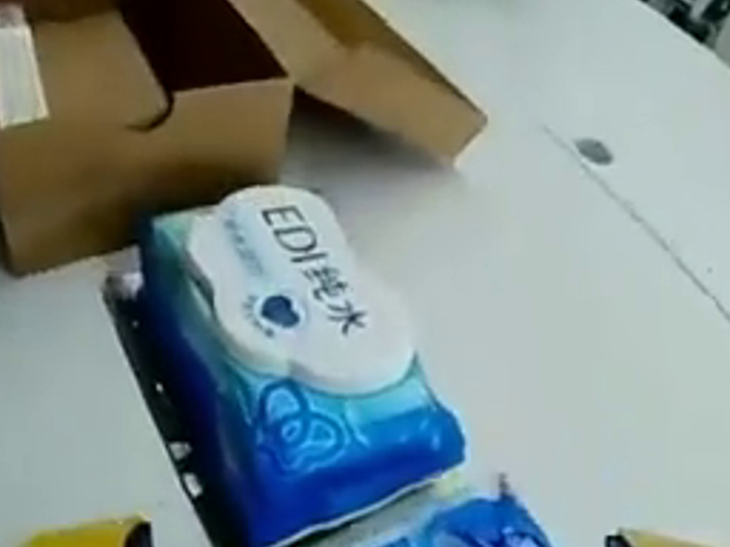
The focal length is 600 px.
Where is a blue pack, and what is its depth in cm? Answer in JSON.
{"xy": [283, 346], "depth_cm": 20.3}
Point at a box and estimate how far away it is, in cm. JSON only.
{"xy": [183, 18], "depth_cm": 38.1}
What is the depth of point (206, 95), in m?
0.259
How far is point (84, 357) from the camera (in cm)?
25.1
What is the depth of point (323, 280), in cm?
23.1
